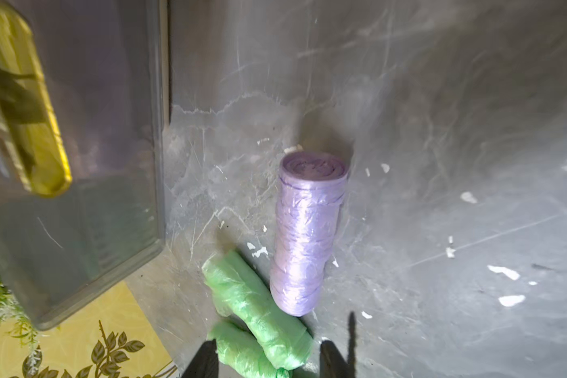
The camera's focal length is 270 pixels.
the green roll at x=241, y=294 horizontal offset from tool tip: Left 2 centimeters
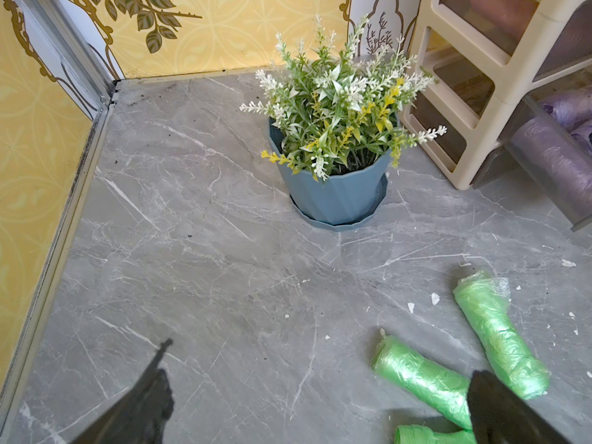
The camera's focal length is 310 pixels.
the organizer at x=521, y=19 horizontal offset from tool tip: Right 18 centimeters
